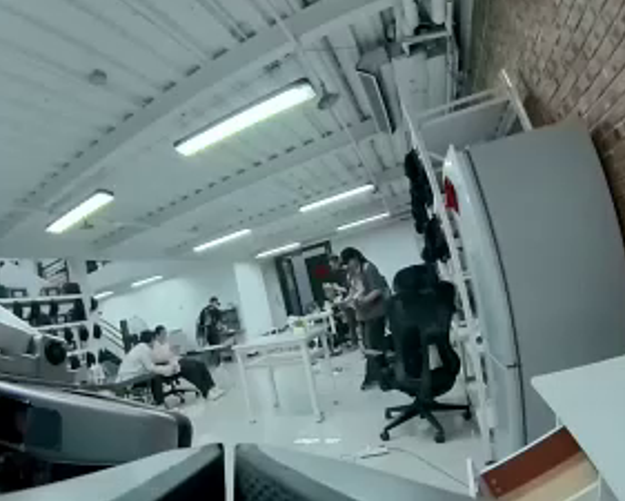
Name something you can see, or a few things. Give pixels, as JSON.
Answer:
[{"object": "drawer", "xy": [539, 468]}]

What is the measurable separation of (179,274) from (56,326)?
2006 mm

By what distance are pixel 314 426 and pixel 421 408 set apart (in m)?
1.049

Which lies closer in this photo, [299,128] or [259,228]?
[299,128]

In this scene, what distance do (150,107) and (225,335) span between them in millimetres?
3170

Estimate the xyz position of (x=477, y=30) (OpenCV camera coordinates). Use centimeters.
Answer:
(123.3, -154.5, 217.5)

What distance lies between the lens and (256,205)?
4954 mm

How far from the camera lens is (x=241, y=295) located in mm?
4681

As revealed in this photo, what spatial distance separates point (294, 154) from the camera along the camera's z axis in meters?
4.391

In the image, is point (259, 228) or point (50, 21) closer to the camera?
point (50, 21)

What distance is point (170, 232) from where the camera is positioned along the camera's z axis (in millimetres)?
4759

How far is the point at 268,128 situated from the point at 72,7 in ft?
7.821

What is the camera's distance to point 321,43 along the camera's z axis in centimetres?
257.5

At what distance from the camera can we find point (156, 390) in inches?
155.05

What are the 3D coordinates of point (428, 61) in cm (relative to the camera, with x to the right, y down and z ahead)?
(100.7, -154.9, 265.7)

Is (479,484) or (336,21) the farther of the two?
(336,21)

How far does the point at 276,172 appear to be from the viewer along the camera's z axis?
4.442 m

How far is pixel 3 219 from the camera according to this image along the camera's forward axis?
333.9 centimetres
